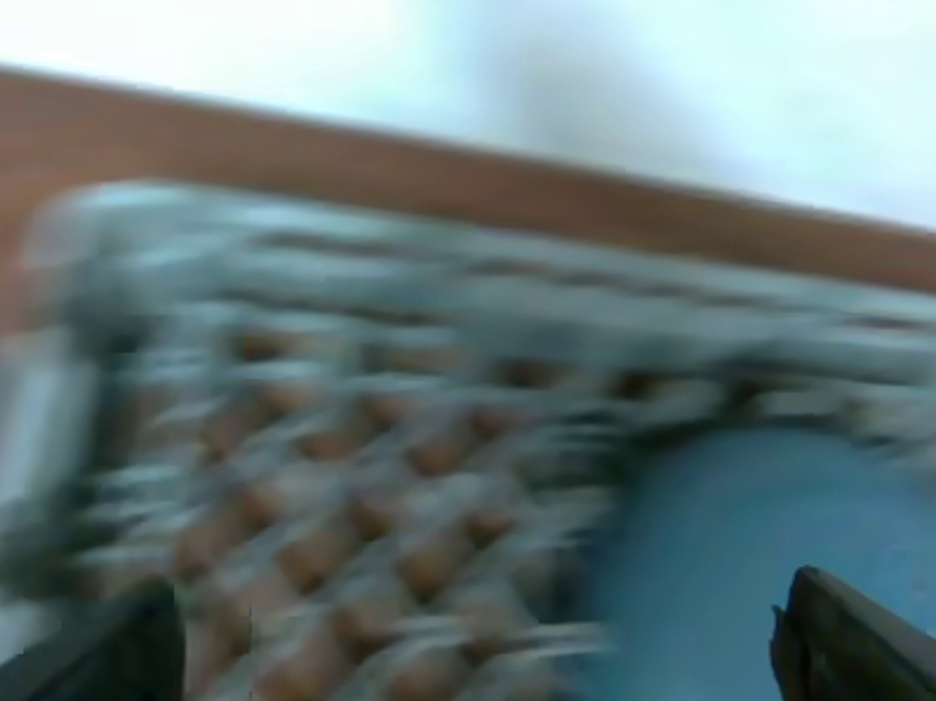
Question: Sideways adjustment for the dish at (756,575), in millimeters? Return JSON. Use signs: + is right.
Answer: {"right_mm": 113}

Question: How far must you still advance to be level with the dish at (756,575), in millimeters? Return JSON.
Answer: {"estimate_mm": 168}

